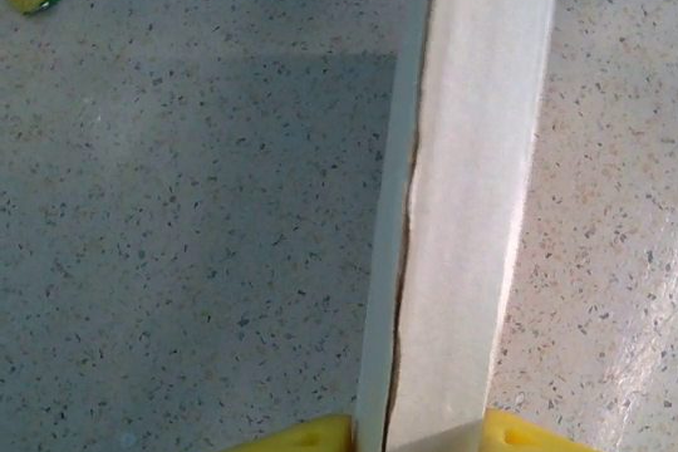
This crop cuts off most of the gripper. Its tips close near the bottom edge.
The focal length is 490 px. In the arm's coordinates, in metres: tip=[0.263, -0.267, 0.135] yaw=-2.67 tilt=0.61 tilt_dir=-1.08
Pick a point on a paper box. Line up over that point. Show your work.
Paper box: at (458, 214)
Where the gripper would land: (408, 441)
Offset right in the picture: about 0.008 m
Offset up in the picture: about 0.038 m
Picture right, in the arm's axes = (cos(yaw), sin(yaw)) = (cos(-2.67), sin(-2.67)) = (-0.891, -0.454)
Picture up, in the arm's axes = (-sin(yaw), cos(yaw)) = (0.454, -0.891)
Move = offset right * picture right + offset up * picture up = 0.008 * (-0.891, -0.454) + 0.038 * (0.454, -0.891) = (0.010, -0.037) m
New position = tip + move = (0.263, -0.267) + (0.010, -0.037) = (0.273, -0.304) m
Length of the move = sqrt(0.010^2 + (-0.037)^2) = 0.038 m
Lined up already (within 0.02 m)? 0.038 >= 0.02, so no
